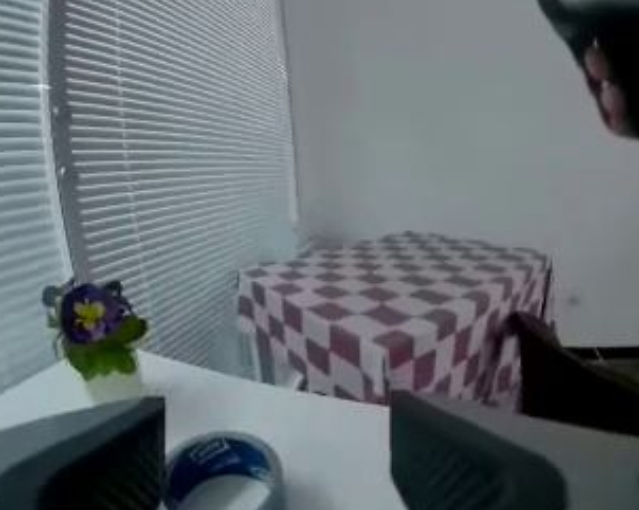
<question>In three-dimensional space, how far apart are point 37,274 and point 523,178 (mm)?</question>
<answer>roughly 1580 mm</answer>
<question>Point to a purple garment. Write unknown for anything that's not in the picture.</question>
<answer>unknown</answer>
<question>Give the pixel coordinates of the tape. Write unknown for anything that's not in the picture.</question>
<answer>223,498</answer>
